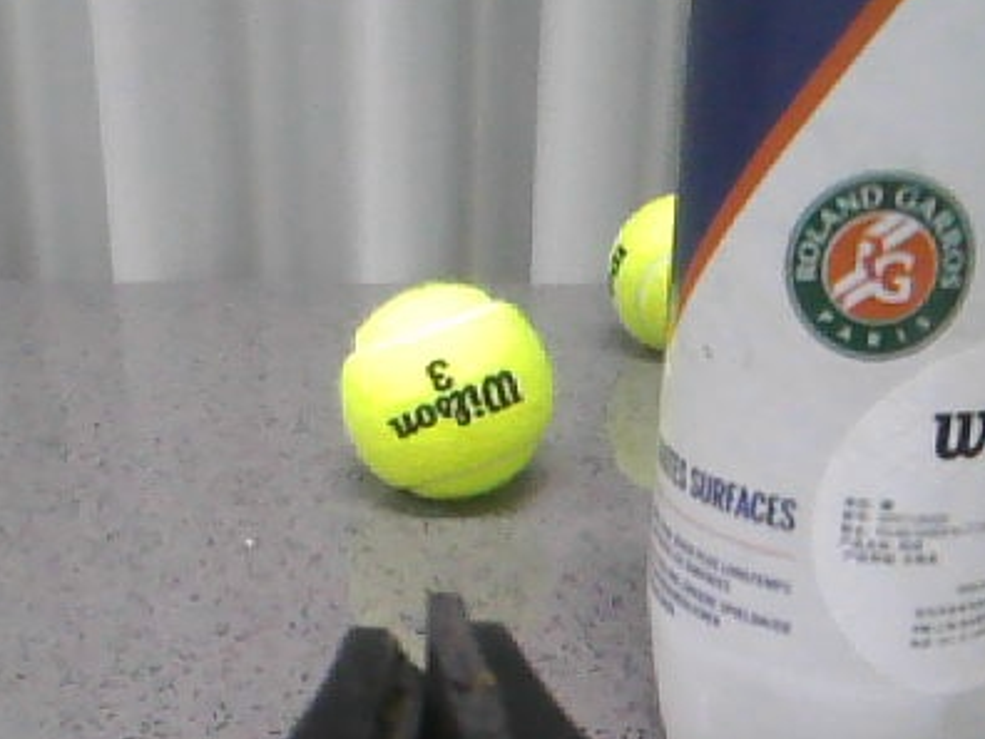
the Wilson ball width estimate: 0.066 meters
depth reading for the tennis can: 0.210 meters
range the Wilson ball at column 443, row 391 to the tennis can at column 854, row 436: 0.166 meters
